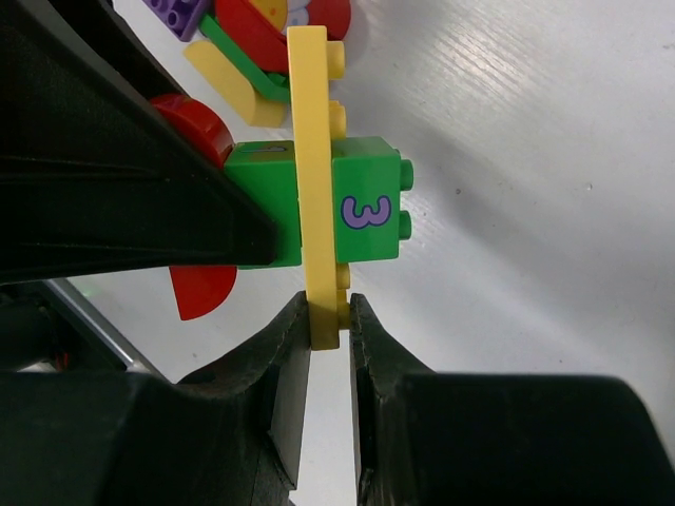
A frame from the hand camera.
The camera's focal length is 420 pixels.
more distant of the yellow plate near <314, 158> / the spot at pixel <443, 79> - The spot at pixel <443, 79>.
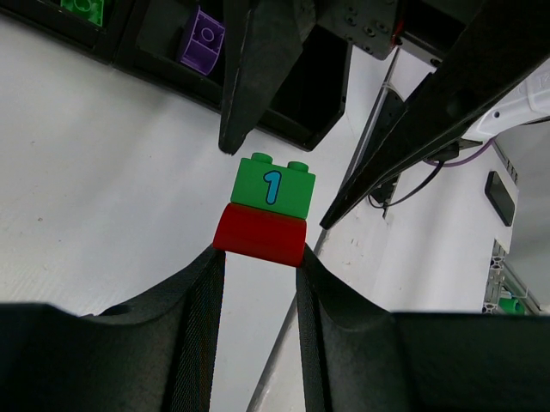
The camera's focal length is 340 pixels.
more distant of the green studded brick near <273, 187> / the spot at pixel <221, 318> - The spot at pixel <221, 318>.
